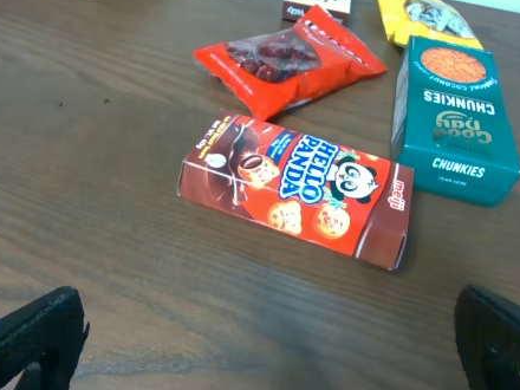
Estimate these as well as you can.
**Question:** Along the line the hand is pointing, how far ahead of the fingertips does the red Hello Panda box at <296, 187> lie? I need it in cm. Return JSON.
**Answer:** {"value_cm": 13.4}

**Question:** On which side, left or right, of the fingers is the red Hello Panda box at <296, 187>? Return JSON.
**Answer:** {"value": "right"}

